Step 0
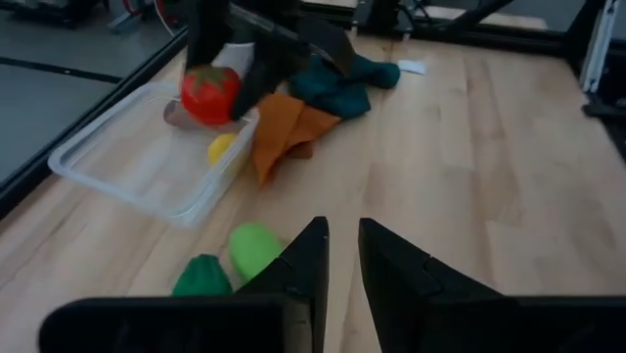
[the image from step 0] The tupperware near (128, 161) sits 16.1 inches from the camera.
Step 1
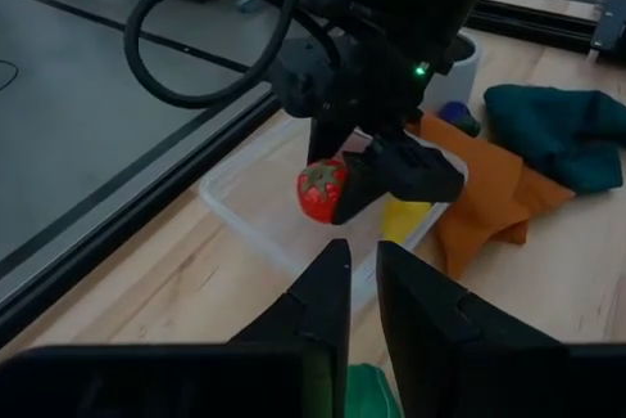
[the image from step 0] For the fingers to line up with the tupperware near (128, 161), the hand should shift 10.0 inches to the left.
